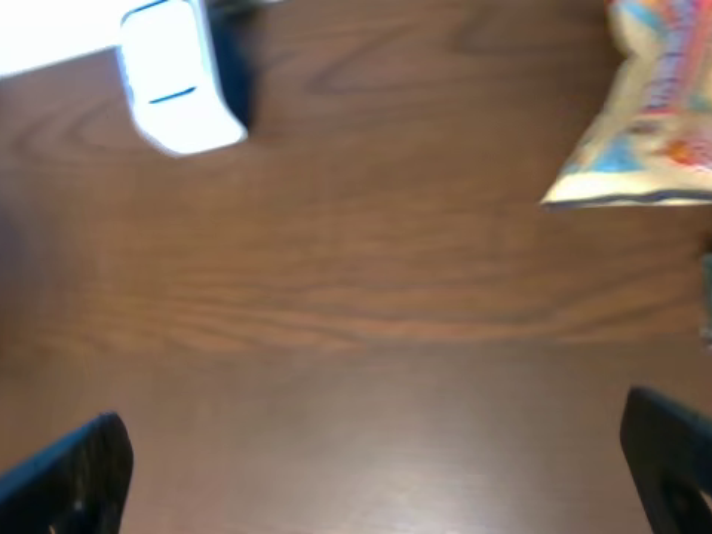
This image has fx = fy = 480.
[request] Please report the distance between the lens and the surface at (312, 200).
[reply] It's about 434mm away.
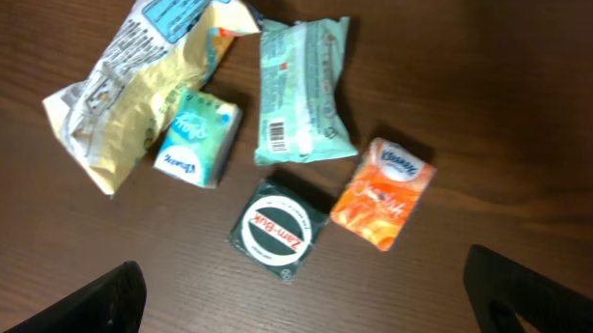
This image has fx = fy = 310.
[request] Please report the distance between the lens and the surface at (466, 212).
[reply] It's about 254mm away.
